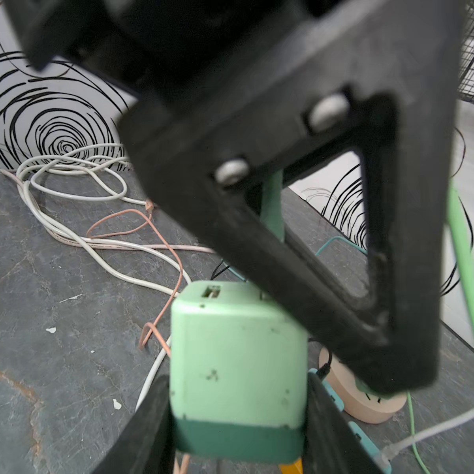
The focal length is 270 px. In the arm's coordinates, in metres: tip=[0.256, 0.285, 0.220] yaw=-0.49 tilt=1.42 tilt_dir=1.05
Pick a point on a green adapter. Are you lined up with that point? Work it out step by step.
Green adapter: at (239, 367)
Where the gripper would land if lowered straight down: (231, 386)
Gap right in the image ≈ -0.003 m
Gap up in the image ≈ -0.006 m (measured in the arm's xy plane; from this camera angle, the point appears above the landing spot)
Image right, in the arm's axes = (cos(yaw), sin(yaw)) = (cos(-0.49), sin(-0.49)) = (0.882, -0.471)
Image up, in the arm's axes = (-sin(yaw), cos(yaw)) = (0.471, 0.882)
Move = gap right × image right + gap up × image up = -0.003 × (0.882, -0.471) + (-0.006) × (0.471, 0.882) = (-0.005, -0.004) m
New position = tip + move = (0.256, 0.285) + (-0.005, -0.004) = (0.251, 0.281) m
Distance to move = √((-0.005)² + (-0.004)²) = 0.006 m
Lined up (within 0.02 m)? 0.006 < 0.02, so yes
